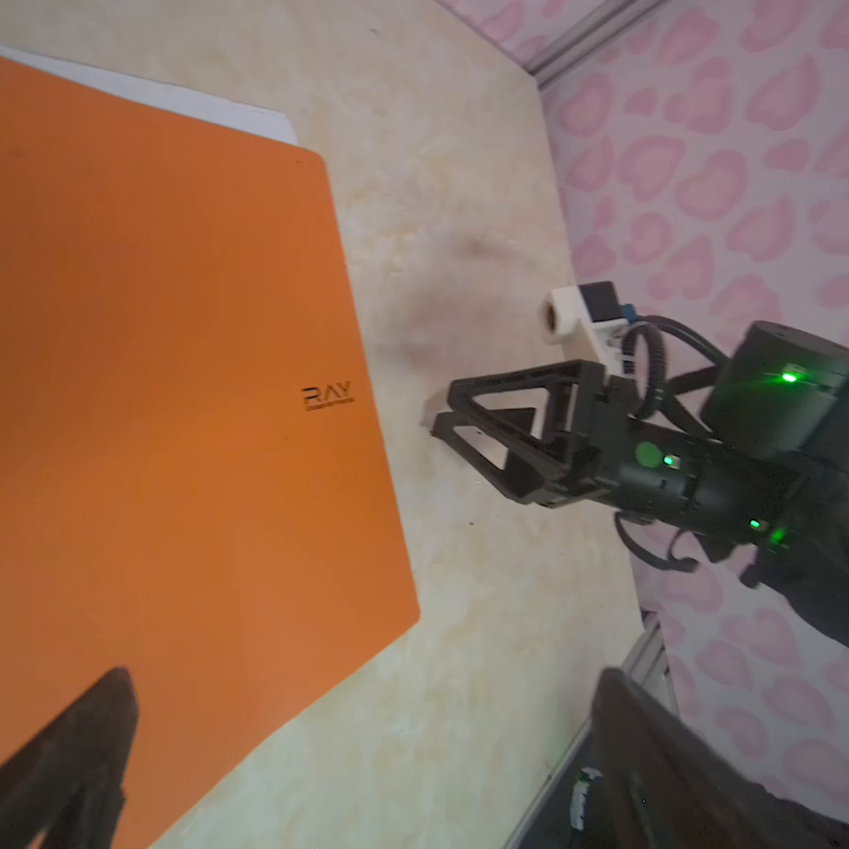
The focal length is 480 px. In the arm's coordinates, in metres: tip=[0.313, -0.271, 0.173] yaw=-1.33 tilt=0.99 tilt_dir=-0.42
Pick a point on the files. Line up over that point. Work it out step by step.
Files: at (212, 104)
Spot straight below the gripper: (105, 625)
Error right in the image ≈ 0.025 m
Error up in the image ≈ 0.268 m
Image right, in the arm's axes = (cos(yaw), sin(yaw)) = (cos(-1.33), sin(-1.33)) = (0.238, -0.971)
Image up, in the arm's axes = (-sin(yaw), cos(yaw)) = (0.971, 0.238)
Move = error right * image right + error up * image up = 0.025 * (0.238, -0.971) + 0.268 * (0.971, 0.238) = (0.266, 0.040) m
Target = tip + move = (0.313, -0.271) + (0.266, 0.040) = (0.579, -0.231) m
Length of the move = sqrt(0.266^2 + 0.040^2) = 0.269 m
Lined up before the move (within 0.02 m)? 0.269 >= 0.02, so no
